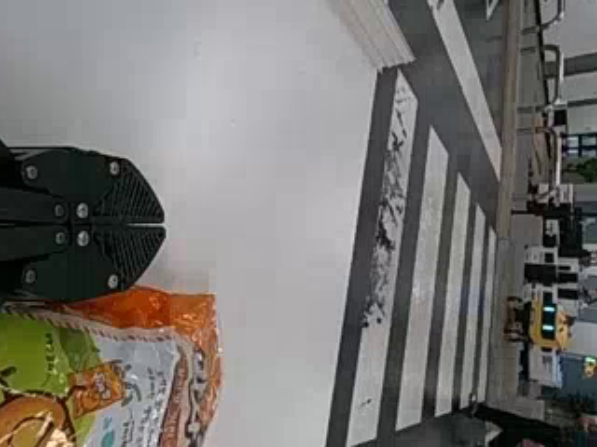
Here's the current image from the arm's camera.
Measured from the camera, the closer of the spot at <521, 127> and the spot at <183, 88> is the spot at <183, 88>.
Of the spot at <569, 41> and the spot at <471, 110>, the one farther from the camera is the spot at <569, 41>.
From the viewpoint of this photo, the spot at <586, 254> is 883 cm away.
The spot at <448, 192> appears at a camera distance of 365 cm.
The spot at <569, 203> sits 785 cm from the camera.
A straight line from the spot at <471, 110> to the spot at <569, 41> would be 871 cm long.
